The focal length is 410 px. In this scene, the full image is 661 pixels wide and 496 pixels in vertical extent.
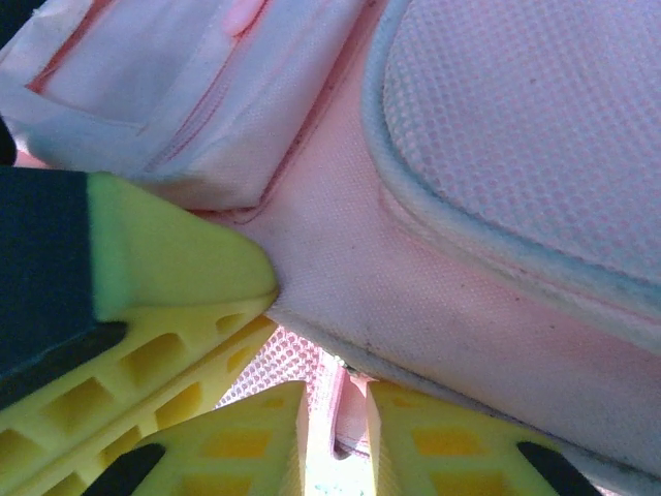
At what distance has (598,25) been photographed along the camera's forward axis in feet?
0.242

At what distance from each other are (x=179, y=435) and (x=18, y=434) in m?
0.022

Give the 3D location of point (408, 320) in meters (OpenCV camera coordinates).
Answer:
(0.015, 0.013, 0.078)

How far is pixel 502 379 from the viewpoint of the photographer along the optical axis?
0.073 metres

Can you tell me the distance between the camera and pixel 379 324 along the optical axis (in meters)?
0.080

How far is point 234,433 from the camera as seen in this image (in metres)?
0.069

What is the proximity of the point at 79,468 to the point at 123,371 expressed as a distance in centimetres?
2.1

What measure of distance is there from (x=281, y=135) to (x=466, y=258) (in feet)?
0.165

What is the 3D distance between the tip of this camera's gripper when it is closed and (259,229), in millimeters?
44

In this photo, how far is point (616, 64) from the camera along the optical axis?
7.1 centimetres

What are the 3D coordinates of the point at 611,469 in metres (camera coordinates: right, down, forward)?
(0.047, 0.036, 0.067)

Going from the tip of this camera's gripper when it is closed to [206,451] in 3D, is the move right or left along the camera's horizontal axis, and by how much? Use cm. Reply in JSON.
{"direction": "left", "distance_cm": 2.1}

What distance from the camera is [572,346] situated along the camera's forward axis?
68 mm

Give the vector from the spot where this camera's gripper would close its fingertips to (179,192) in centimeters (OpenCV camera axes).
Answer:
(-3.7, -4.9, 0.2)

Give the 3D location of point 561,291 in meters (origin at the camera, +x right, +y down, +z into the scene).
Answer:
(0.035, 0.006, 0.062)

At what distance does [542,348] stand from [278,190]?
0.064 metres

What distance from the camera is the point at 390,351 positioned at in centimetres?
8.0

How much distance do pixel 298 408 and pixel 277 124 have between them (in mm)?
61

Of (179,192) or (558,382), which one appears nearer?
(558,382)

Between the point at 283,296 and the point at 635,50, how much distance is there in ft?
0.261

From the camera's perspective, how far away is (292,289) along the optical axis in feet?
0.281

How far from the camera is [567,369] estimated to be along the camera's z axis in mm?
69

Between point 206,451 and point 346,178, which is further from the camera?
point 346,178
